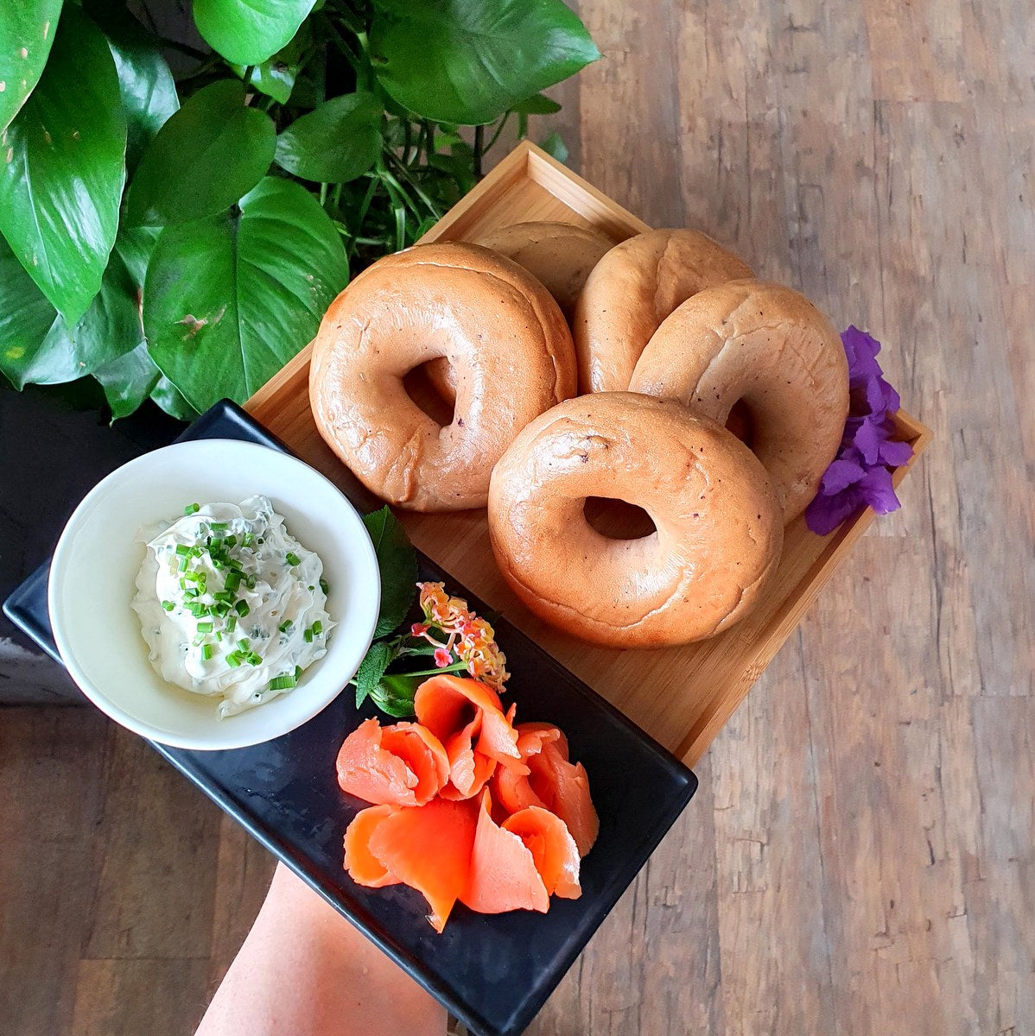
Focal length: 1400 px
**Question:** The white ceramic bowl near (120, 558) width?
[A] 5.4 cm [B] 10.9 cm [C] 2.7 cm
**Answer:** B

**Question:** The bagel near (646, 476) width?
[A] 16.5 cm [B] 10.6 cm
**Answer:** B

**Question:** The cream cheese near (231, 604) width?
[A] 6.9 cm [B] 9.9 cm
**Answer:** A

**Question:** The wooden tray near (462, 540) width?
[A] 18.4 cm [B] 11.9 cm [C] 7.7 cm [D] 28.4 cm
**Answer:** A

